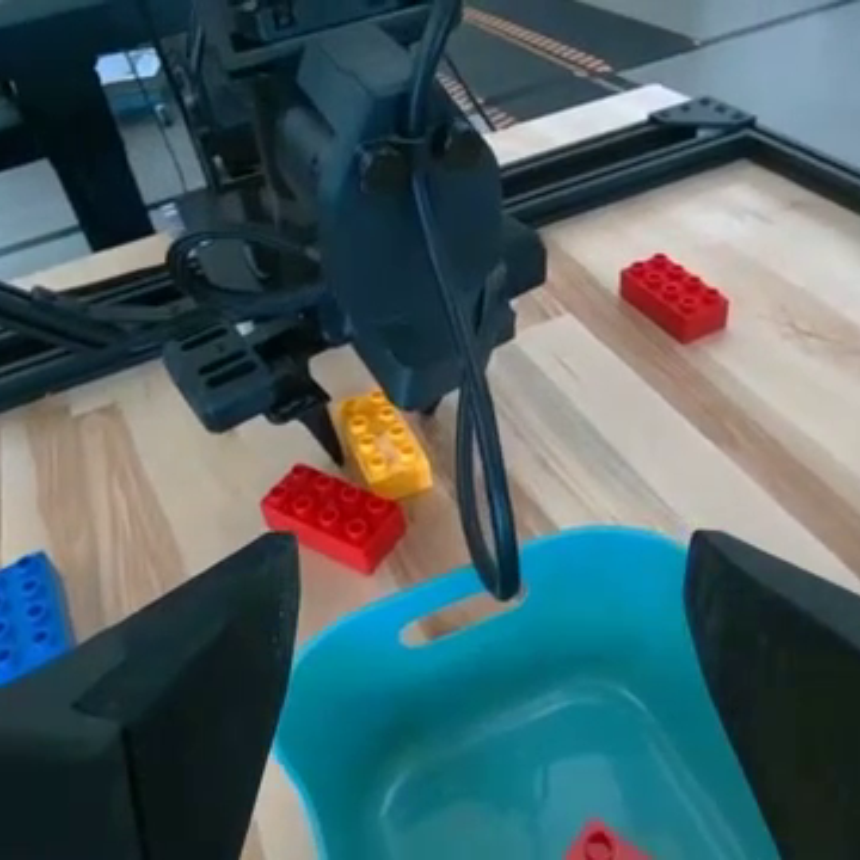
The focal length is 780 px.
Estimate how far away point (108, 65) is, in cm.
75.5
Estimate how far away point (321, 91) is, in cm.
23.4
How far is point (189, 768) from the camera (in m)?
0.070
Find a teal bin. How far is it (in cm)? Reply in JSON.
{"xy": [486, 739], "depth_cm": 28.7}
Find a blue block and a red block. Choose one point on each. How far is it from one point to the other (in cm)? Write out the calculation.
Blue block: pixel (22, 610), depth ≈ 34.3 cm
Red block: pixel (347, 524), depth ≈ 35.4 cm
Difference across the image ≈ 14.9 cm
Depth difference = 35.4 - 34.3 = 1.1 cm
Total distance = √(difference across the image² + depth difference²) = √(14.9² + 1.1²) = 14.9 cm
